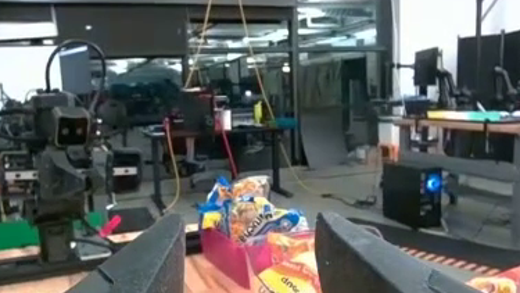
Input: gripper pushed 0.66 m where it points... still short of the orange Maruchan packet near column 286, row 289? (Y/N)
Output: N
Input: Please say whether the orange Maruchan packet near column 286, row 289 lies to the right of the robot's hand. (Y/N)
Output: Y
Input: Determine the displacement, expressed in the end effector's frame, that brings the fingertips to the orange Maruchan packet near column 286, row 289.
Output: 0.061 m right, then 0.239 m down, then 0.304 m forward
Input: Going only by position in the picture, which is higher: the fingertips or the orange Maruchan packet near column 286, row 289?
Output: the fingertips
